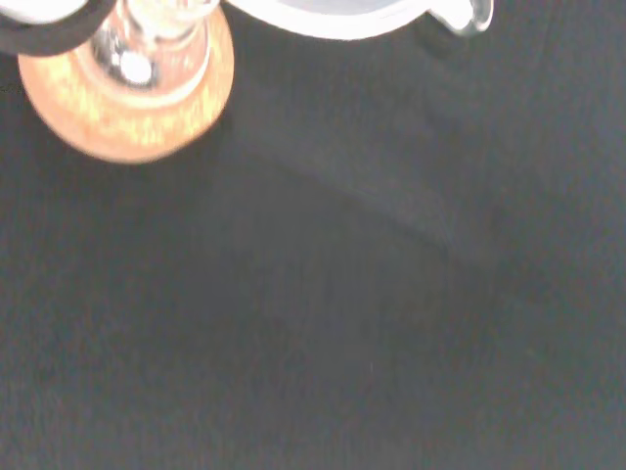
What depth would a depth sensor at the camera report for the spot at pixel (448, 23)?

Roughly 35.6 cm.

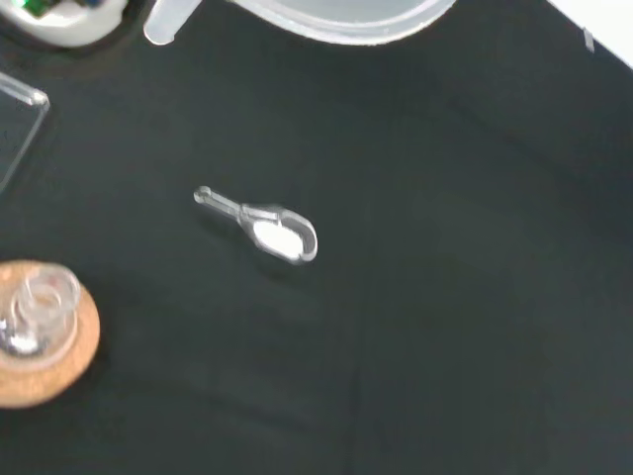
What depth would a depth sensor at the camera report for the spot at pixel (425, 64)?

Roughly 69.3 cm.

